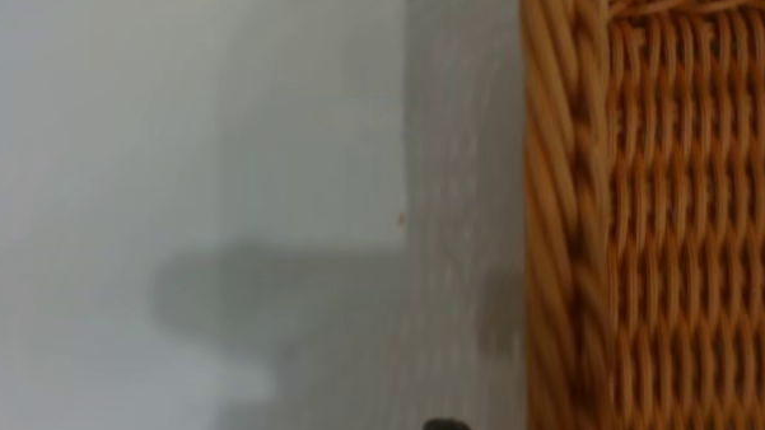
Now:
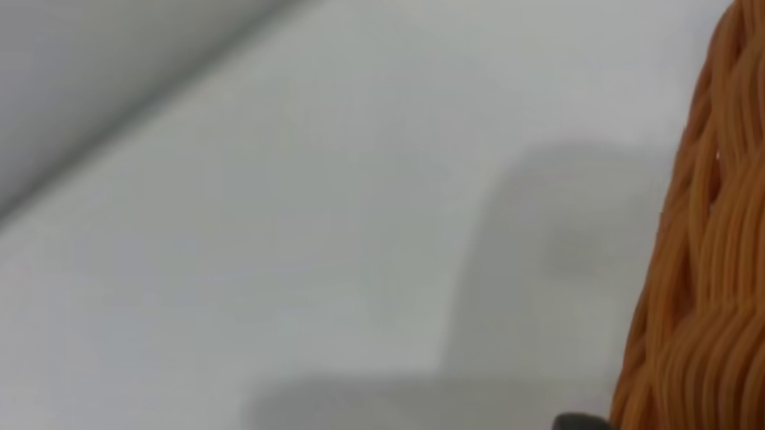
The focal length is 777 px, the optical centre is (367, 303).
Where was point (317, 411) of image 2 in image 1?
[313, 181]
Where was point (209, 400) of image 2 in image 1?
[168, 127]
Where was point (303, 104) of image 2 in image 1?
out of view
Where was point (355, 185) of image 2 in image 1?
out of view
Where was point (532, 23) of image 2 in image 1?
out of view
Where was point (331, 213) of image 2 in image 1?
out of view
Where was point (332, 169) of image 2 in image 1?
out of view
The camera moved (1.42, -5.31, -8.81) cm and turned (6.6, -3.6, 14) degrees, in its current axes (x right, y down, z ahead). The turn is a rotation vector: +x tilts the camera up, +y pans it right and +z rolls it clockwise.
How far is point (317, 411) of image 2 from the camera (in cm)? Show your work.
In image 1: (313, 181)
Lens distortion: small
Corrected for the turn = (313, 181) rotated by (-6.6, 3.6, -14) degrees = (345, 281)
Disparity in y = 281 − 411 = -130 px
Pixels from centre = 281 − 303 = -22 px
Depth = (focal length × move down − pixels from centre × move ahead) ÷ disparity = (777 × (-5.31) − (-22) × (-8.81)) ÷ (-130) = (-4125.87 − 193.82) ÷ (-130) = -4319.69 ÷ (-130) = 33.2 cm
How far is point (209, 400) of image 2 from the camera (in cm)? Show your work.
In image 1: (168, 127)
Lens distortion: small
Corrected for the turn = (168, 127) rotated by (-6.6, 3.6, -14) degrees = (197, 266)
Disparity in y = 266 − 400 = -134 px
Pixels from centre = 266 − 303 = -37 px
Depth = (focal length × move down − pixels from centre × move ahead) ÷ disparity = (777 × (-5.31) − (-37) × (-8.81)) ÷ (-134) = (-4125.87 − 325.97) ÷ (-134) = -4451.84 ÷ (-134) = 33.2 cm
